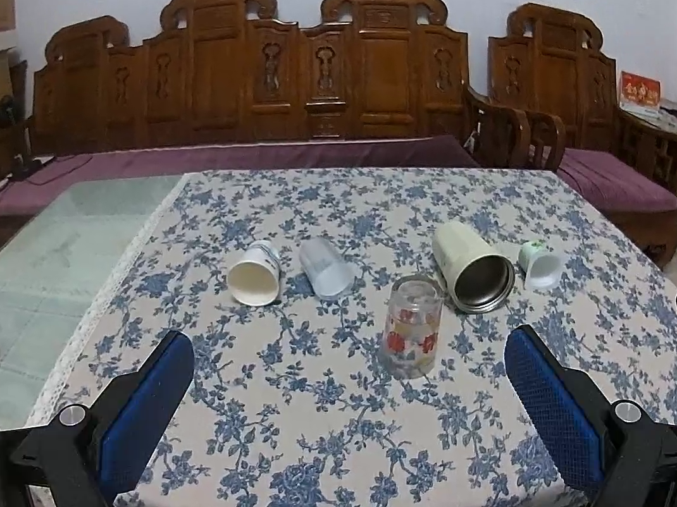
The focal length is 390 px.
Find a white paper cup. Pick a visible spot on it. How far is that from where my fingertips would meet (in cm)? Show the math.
Where the fingertips would meet: at (350, 323), depth ≈ 13.1 cm
White paper cup: at (254, 279), depth ≈ 50.2 cm
Forward = object depth − fingertip depth = 50.2 − 13.1 = 37.1 cm
Right of the fingertips ≈ -12.7 cm
Down from the fingertips ≈ 4.1 cm
Straight-line distance = √(forward² + right² + down²) = √(37.1² + (-12.7)² + 4.1²) = 39.4 cm
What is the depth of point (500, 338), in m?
0.46
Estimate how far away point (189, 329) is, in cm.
46.8
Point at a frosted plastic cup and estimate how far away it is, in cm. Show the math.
Position in the image: (324, 267)
Edge pixels: (302, 243), (343, 293)
Span in the image = √((343 − 302)² + (293 − 243)²) = 65 px
Real span ≈ 9.4 cm
Depth = focal length × real span ÷ span in the image = 390 × 9.4 ÷ 65 = 56.4 cm
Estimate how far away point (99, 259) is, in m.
0.60
